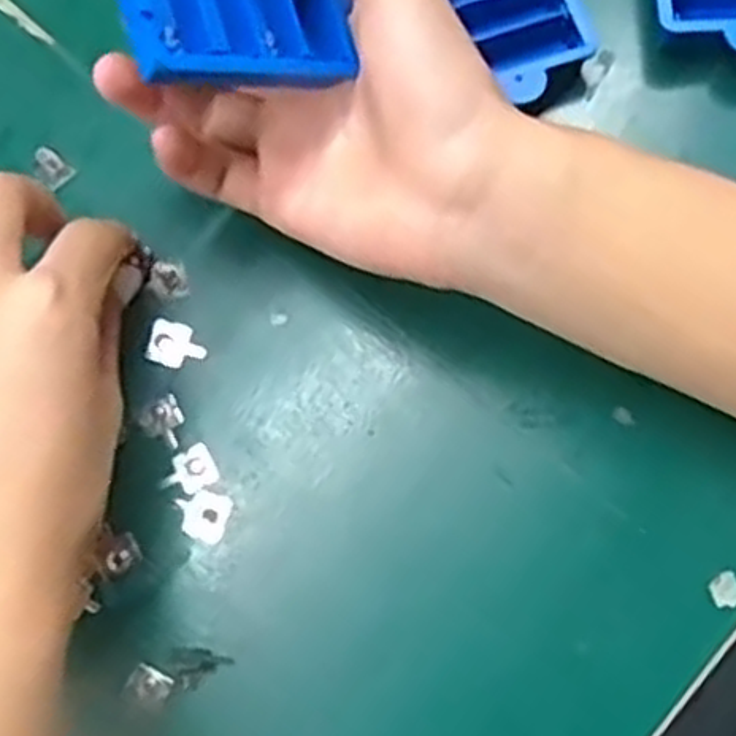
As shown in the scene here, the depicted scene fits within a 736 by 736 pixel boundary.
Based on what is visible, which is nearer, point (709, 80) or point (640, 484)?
point (640, 484)

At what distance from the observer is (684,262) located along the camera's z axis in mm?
306

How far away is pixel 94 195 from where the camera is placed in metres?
0.406

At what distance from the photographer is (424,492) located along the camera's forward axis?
360 mm

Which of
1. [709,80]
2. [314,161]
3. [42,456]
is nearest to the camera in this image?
[42,456]

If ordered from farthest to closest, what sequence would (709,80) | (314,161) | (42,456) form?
(709,80), (314,161), (42,456)

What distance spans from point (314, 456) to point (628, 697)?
0.431ft

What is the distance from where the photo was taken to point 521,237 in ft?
1.011

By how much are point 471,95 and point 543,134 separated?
0.077ft

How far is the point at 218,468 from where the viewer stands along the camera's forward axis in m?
0.370

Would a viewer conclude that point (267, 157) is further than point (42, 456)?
Yes

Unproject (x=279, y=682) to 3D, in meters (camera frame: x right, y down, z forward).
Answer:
(-0.029, 0.103, 0.347)

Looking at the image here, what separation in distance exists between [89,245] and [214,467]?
0.087 metres

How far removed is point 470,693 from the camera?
342mm

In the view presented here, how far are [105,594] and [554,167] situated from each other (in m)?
0.204

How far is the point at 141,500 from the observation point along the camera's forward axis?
36.9 cm

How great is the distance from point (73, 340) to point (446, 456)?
129mm

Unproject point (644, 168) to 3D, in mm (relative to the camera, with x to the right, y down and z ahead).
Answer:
(82, -58, 310)

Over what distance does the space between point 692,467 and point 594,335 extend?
0.067 meters

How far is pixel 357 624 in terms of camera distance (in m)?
0.351

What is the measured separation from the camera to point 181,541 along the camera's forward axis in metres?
0.365

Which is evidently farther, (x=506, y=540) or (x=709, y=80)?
(x=709, y=80)

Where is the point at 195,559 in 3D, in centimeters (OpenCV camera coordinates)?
(-5.8, 6.5, 36.3)
